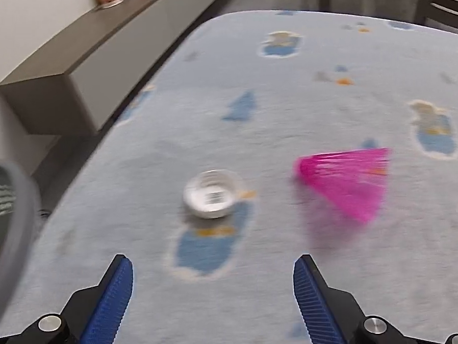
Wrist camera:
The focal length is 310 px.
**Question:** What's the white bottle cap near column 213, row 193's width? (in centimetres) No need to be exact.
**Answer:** Roughly 4 cm.

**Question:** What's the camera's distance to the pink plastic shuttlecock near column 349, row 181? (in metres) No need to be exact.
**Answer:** Roughly 0.20 m from the viewpoint.

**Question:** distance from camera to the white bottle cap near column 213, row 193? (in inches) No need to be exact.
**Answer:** It's about 10 in away.

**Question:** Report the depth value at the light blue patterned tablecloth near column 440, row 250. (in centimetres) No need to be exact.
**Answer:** Roughly 18 cm.

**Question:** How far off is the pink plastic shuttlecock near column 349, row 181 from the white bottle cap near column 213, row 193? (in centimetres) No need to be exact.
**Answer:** About 11 cm.

